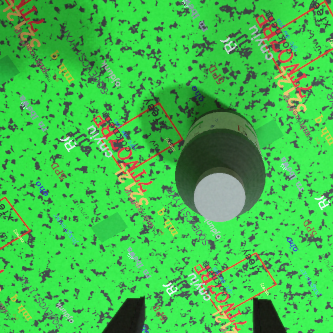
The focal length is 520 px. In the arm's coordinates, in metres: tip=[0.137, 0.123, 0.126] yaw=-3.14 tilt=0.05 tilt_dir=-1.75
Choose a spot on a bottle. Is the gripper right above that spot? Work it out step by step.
Bottle: at (220, 166)
Spot straight below the gripper: (210, 191)
Error right in the picture ≈ 0.005 m
Error up in the picture ≈ 0.011 m
Picture right, in the arm's axes = (cos(yaw), sin(yaw)) = (cos(-3.14), sin(-3.14)) = (-1.000, -0.002)
Picture up, in the arm's axes = (-sin(yaw), cos(yaw)) = (0.002, -1.000)
Move = error right · picture right + error up · picture up = 0.005 · (-1.000, -0.002) + 0.011 · (0.002, -1.000) = (-0.005, -0.011) m
Target = tip + move = (0.137, 0.123) + (-0.005, -0.011) = (0.132, 0.112) m
Length of the move = √((-0.005)² + (-0.011)²) = 0.012 m
Lined up (within 0.02 m)? 0.012 < 0.02, so yes
